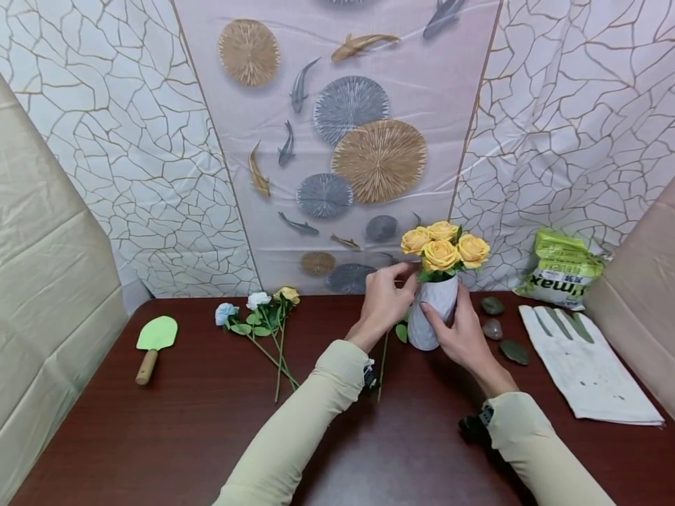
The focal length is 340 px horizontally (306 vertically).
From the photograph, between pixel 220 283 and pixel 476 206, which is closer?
pixel 476 206

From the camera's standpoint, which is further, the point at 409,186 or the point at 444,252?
the point at 409,186

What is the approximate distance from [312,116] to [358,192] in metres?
0.156

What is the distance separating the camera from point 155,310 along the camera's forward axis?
30.65 inches

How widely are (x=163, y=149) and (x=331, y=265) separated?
39.6 cm

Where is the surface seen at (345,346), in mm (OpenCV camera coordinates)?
(10, 143, 470)

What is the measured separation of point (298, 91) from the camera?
468 mm

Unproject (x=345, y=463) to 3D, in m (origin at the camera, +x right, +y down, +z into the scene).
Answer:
(0.012, 0.351, 0.513)

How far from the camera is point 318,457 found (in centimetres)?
52.3

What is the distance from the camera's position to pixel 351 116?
49.0 cm

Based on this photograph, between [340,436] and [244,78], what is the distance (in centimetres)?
60.9

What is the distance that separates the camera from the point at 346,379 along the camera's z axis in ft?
1.504

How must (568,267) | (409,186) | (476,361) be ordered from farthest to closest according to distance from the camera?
(568,267)
(409,186)
(476,361)

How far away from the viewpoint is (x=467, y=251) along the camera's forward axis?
0.511 metres

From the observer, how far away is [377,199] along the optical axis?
59.0 cm

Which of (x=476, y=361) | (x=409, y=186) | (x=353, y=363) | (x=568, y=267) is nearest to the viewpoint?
(x=353, y=363)

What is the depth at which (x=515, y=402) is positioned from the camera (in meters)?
0.469

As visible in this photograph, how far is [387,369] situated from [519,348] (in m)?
0.262

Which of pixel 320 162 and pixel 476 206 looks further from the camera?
pixel 476 206

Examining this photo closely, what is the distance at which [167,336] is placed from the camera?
698 mm

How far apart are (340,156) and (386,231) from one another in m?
0.190

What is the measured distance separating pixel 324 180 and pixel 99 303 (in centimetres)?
54.1

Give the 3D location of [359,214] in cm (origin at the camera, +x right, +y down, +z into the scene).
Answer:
(3.9, -7.7, 61.6)
